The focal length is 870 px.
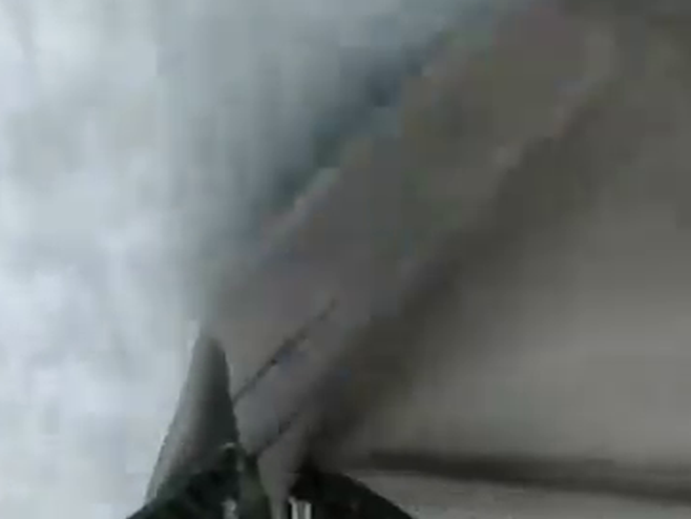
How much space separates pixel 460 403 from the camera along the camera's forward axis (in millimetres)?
127

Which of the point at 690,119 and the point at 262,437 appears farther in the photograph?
the point at 262,437

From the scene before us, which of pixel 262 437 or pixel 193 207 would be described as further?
pixel 262 437

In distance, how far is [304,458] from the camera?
13.0 cm

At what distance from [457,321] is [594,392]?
0.027 meters

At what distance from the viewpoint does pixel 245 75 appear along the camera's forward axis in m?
0.090

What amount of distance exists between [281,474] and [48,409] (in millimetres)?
35

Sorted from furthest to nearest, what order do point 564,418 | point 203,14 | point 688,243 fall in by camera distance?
point 564,418, point 688,243, point 203,14

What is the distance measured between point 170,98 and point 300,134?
0.014 meters

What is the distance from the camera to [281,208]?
10.2 cm

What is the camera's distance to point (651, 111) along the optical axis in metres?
0.096

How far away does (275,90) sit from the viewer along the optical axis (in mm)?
92

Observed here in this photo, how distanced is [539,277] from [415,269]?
0.64 inches

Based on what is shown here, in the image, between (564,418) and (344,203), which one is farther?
(564,418)

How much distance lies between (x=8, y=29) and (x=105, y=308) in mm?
39

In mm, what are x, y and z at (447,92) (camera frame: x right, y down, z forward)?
(10, -17, 91)

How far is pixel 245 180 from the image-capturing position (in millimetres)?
99

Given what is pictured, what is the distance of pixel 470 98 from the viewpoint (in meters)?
0.092

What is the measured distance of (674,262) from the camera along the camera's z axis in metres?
0.111

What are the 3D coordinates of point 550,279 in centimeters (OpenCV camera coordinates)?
(2.6, 0.3, 11.2)

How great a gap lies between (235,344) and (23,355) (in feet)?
0.094

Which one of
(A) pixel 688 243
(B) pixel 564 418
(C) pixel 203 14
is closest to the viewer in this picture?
(C) pixel 203 14

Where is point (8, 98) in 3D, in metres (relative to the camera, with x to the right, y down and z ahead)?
(-0.034, -0.016, 0.089)
